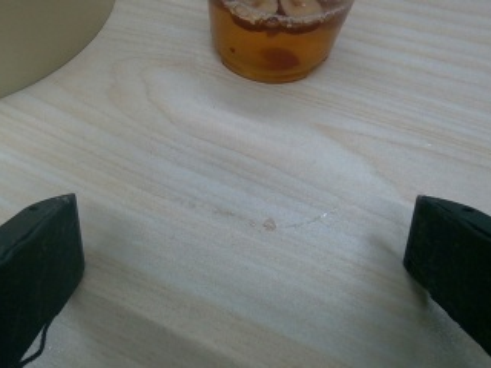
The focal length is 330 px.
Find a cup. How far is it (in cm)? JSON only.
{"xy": [280, 39], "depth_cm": 10.8}
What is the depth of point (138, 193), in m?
0.106
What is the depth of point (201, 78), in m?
0.128
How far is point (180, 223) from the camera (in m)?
0.101
